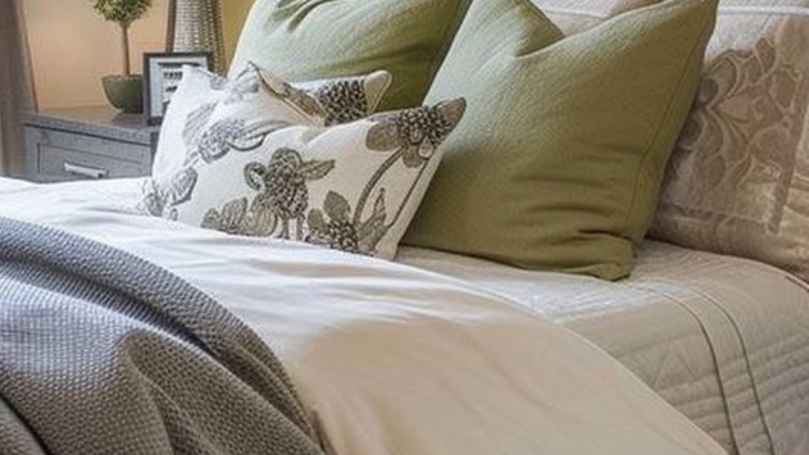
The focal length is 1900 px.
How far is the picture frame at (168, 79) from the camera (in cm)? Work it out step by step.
Edges: (157, 51), (157, 125)
True size ~ 18.4 cm
Apparent size = 125 - 51 = 74 px
Distance from the camera = focal length * true size / apparent size = 1900 * 18.4 / 74 = 472.4 cm
